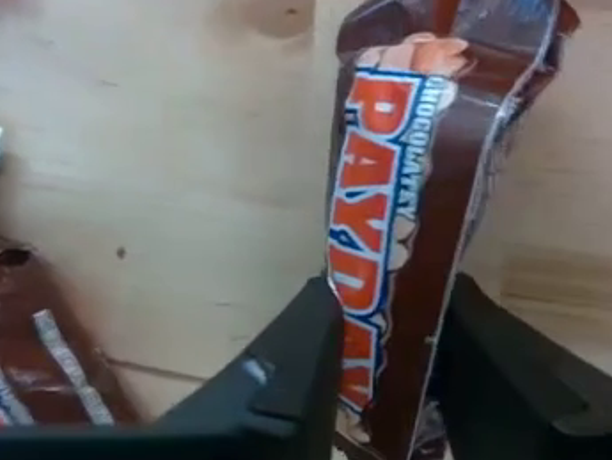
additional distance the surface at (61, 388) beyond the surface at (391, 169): 3.8 cm
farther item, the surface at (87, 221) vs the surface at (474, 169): the surface at (87, 221)
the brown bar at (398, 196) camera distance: 8.5 cm
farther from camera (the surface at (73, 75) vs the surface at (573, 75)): the surface at (73, 75)
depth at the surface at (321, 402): 7.6 cm
